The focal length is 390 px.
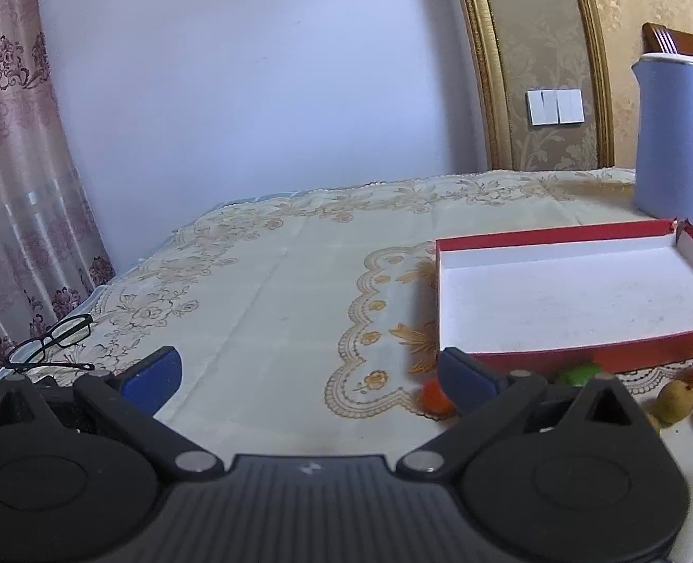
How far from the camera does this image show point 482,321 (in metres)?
0.33

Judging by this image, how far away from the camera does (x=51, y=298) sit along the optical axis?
3.083 feet

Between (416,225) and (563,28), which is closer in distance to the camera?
(416,225)

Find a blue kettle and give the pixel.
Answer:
(677,140)

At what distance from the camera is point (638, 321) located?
272 mm

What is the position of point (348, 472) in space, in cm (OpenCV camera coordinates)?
(0.1, 3.4, 6.3)

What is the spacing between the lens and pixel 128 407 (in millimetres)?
75

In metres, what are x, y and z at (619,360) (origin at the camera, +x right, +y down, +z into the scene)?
(0.198, 0.059, 0.226)

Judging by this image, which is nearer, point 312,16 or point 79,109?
point 312,16

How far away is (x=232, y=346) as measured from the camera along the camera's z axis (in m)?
0.36

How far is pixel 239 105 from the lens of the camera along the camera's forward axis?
94.5 cm

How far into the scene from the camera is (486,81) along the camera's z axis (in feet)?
2.67

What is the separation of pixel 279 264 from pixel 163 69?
0.80 metres

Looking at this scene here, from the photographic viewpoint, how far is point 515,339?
0.30 m

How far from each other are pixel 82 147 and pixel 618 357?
1.36 meters

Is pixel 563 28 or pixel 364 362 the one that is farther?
pixel 563 28

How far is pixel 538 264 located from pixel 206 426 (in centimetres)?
35.4

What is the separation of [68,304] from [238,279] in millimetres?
898
